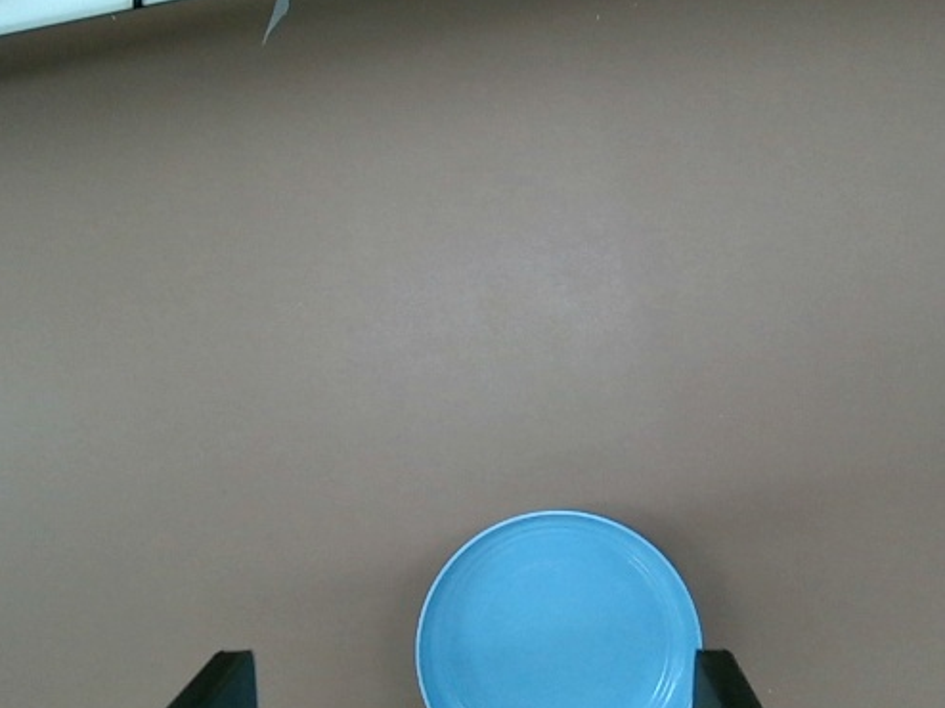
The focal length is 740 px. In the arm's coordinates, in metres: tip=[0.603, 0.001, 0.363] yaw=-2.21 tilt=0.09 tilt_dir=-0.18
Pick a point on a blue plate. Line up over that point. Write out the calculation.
Blue plate: at (559, 634)
Spot straight below the gripper: (531, 466)
Gap right in the image ≈ 0.018 m
Gap up in the image ≈ -0.120 m
Image right, in the arm's axes = (cos(yaw), sin(yaw)) = (cos(-2.21), sin(-2.21)) = (-0.597, -0.803)
Image up, in the arm's axes = (-sin(yaw), cos(yaw)) = (0.803, -0.597)
Move = gap right × image right + gap up × image up = 0.018 × (-0.597, -0.803) + (-0.120) × (0.803, -0.597) = (-0.107, 0.057) m
New position = tip + move = (0.603, 0.001) + (-0.107, 0.057) = (0.496, 0.058) m
Length of the move = √((-0.107)² + 0.057²) = 0.121 m
Lined up to begin with (within 0.02 m)? 0.121 ≥ 0.02, so no
